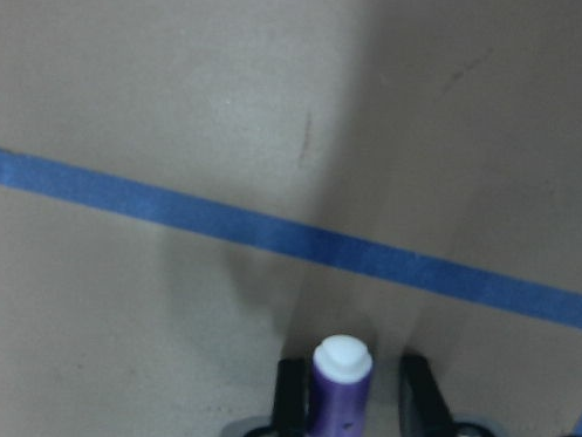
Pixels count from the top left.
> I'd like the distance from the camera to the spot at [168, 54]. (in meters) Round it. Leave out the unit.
0.12
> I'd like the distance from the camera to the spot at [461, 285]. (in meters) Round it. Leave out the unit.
0.14
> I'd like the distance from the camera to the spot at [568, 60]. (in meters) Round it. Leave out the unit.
0.12
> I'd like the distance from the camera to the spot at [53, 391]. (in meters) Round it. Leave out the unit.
0.17
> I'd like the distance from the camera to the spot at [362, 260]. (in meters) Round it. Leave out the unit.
0.14
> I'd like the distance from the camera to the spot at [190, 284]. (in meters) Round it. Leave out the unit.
0.15
